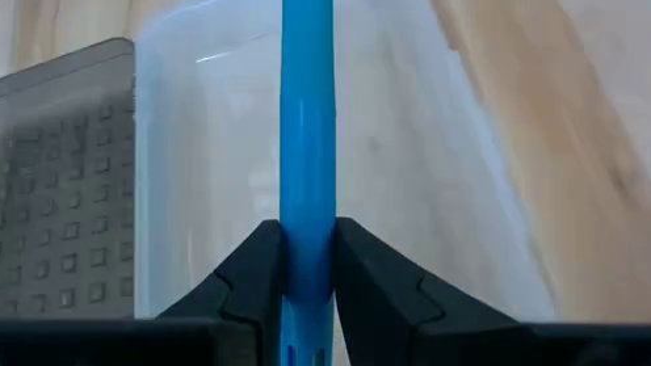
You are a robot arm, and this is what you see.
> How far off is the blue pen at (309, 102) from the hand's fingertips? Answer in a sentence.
Measured at the fingertips, my distance to the blue pen at (309, 102) is 3.6 cm.
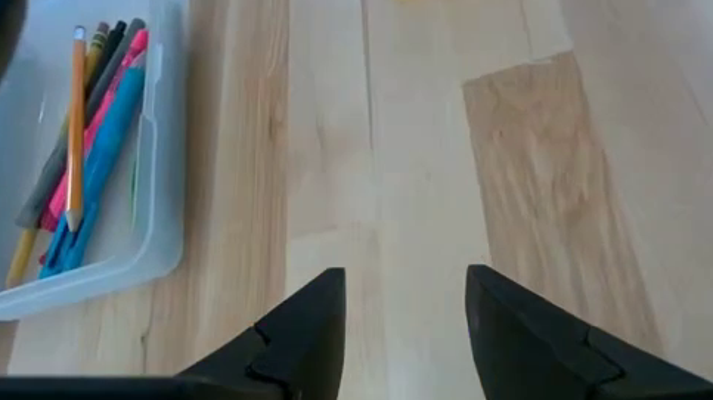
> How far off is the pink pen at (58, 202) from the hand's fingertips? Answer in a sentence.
Measured at the fingertips, my distance to the pink pen at (58, 202) is 23.8 cm.
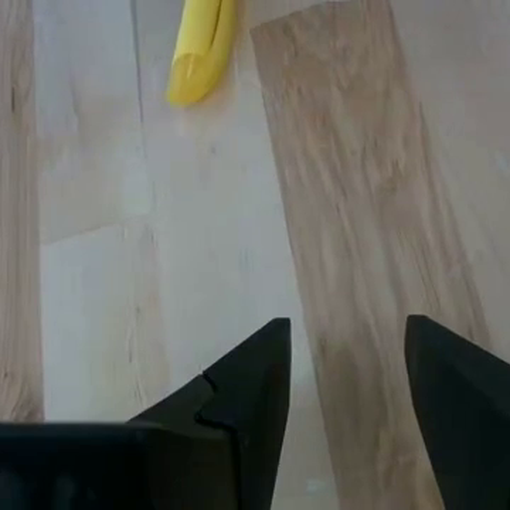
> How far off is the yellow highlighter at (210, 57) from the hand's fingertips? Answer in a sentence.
Measured at the fingertips, my distance to the yellow highlighter at (210, 57) is 10.3 cm.
